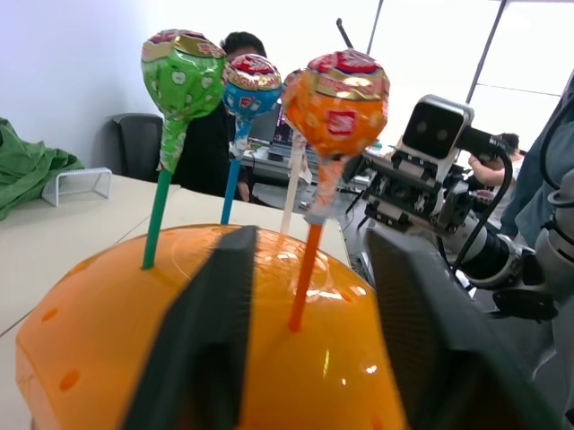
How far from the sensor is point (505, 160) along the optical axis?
0.867ft

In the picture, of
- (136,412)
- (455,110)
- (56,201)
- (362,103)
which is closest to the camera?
(136,412)

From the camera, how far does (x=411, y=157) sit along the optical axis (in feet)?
0.942

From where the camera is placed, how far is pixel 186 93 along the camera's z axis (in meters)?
0.107

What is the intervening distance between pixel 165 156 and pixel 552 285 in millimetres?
372

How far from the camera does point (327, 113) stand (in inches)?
3.66

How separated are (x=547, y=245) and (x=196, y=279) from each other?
0.360 meters

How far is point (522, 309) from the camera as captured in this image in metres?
0.347

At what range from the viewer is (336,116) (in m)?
0.092

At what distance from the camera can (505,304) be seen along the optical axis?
36.0cm

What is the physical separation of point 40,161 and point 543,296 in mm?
813

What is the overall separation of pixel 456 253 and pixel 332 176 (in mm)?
286

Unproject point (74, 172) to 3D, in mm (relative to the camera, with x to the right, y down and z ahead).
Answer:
(-405, -88, 692)

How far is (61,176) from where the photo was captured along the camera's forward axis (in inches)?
26.87

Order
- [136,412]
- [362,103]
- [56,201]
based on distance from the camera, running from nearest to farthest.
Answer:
1. [136,412]
2. [362,103]
3. [56,201]

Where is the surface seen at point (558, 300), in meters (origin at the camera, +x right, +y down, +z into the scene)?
(0.268, 0.081, 0.331)

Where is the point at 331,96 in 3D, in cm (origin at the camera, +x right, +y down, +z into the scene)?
(1.3, -3.2, 9.3)

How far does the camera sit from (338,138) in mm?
93

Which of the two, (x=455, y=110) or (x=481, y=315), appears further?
(x=455, y=110)

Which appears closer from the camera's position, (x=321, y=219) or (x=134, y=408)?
(x=134, y=408)

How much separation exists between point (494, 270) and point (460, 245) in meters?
0.065

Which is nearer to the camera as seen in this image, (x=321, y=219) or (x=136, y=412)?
(x=136, y=412)

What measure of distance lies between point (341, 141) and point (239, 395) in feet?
0.217
